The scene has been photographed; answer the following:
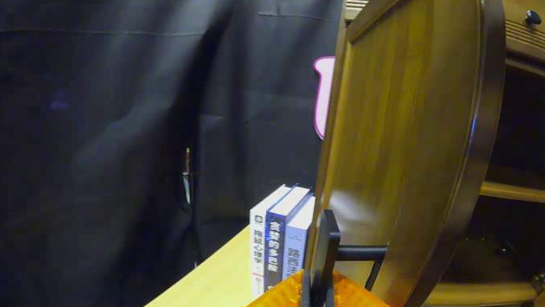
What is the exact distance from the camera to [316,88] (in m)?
0.652

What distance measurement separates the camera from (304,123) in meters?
0.676

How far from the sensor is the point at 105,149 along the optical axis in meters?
0.414

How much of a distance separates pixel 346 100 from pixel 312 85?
0.397 meters

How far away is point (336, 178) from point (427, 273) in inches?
8.02

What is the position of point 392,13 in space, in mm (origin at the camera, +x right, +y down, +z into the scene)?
(84, -121, 149)

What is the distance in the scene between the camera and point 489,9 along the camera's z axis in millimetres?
54

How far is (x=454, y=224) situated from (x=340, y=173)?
197 mm

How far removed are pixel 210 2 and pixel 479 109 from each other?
0.626 m

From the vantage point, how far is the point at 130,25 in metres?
0.387

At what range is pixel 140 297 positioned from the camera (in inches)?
20.46

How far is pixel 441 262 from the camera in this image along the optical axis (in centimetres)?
8.4

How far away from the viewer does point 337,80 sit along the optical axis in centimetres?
29.8

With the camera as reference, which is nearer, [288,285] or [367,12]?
[288,285]

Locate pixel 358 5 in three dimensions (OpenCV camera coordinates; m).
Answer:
(0.101, -0.220, 0.267)

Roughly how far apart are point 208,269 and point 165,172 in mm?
270

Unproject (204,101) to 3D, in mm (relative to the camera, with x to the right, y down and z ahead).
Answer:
(-173, -142, 608)

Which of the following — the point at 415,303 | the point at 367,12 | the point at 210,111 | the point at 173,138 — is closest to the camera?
the point at 415,303

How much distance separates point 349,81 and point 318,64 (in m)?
0.408

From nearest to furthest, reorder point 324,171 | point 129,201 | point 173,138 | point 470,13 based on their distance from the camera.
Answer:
point 470,13, point 324,171, point 129,201, point 173,138

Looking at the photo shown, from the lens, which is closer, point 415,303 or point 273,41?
point 415,303

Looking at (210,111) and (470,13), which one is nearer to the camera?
(470,13)

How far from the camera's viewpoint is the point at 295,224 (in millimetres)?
376
